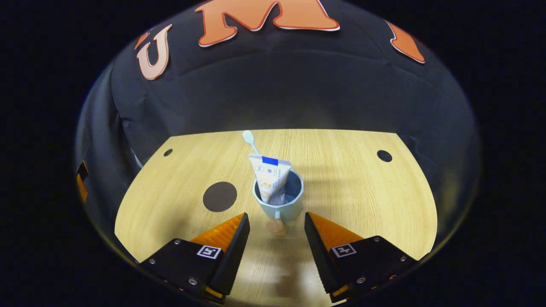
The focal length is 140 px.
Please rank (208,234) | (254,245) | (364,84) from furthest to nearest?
1. (364,84)
2. (254,245)
3. (208,234)

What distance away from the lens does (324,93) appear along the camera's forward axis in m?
0.329

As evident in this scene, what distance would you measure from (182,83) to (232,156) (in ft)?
1.169

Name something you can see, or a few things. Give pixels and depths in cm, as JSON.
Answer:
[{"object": "white toothbrush", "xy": [249, 140], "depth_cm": 19.0}, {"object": "pale blue cup", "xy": [289, 212], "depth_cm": 20.1}, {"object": "white toothpaste tube", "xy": [269, 178], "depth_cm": 16.5}, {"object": "wooden desktop", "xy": [341, 188], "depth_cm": 28.6}, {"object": "dark round coaster", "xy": [220, 197], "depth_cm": 31.4}]

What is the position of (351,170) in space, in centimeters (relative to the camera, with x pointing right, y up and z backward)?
(20.3, -3.8, -31.8)

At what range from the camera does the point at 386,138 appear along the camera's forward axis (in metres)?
0.385

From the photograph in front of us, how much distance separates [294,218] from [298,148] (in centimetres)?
23.8

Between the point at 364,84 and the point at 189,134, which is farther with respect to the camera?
the point at 189,134

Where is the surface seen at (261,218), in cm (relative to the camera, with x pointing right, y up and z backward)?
(-2.6, -14.5, -26.1)

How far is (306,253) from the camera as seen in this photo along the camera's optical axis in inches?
7.40

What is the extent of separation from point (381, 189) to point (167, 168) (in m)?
0.706

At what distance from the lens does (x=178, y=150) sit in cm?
50.4

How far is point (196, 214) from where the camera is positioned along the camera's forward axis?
10.94 inches

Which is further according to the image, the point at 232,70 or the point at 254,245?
the point at 232,70

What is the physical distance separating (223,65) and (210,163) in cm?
34.8

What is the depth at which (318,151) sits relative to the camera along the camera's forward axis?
0.390 meters

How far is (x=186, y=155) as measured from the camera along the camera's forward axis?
0.468 metres

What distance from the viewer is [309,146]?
1.340 ft
